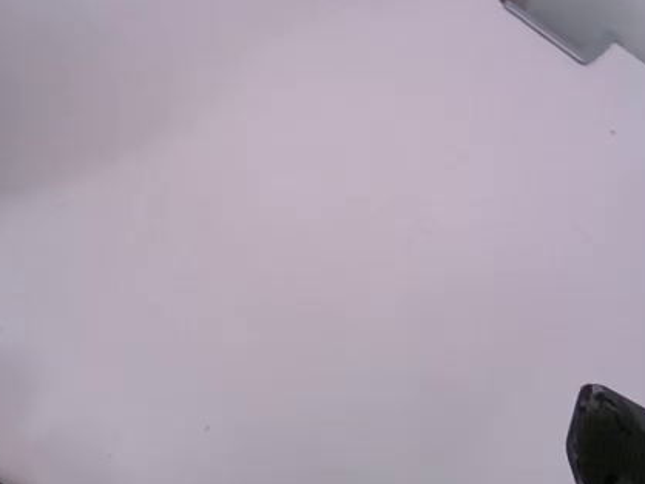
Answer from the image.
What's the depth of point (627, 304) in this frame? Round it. 0.28 meters.
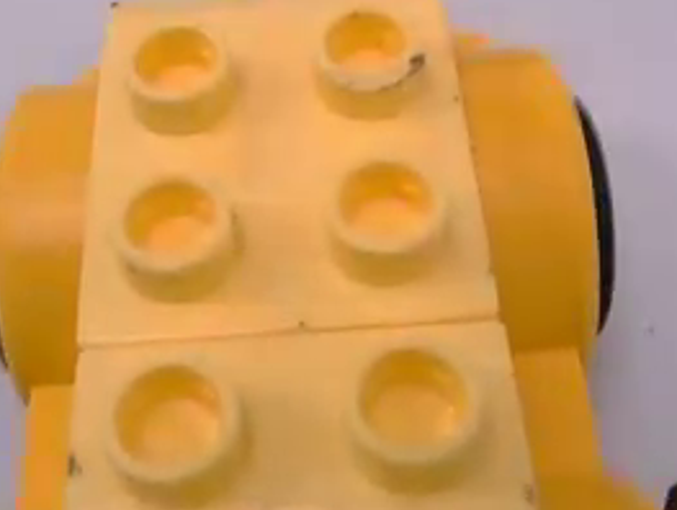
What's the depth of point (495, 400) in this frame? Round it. 0.07 meters.
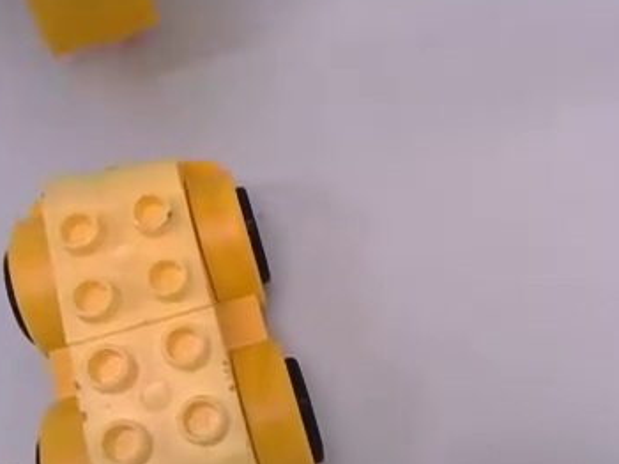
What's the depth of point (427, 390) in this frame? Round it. 0.18 meters.
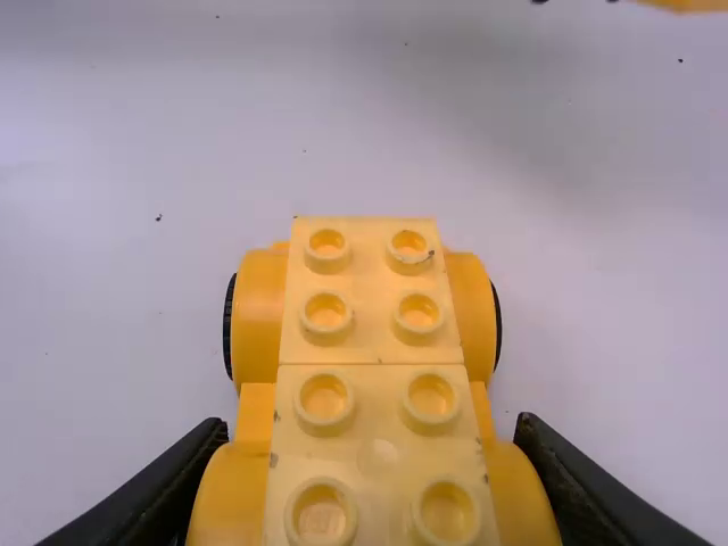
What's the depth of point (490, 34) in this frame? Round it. 0.26 meters.
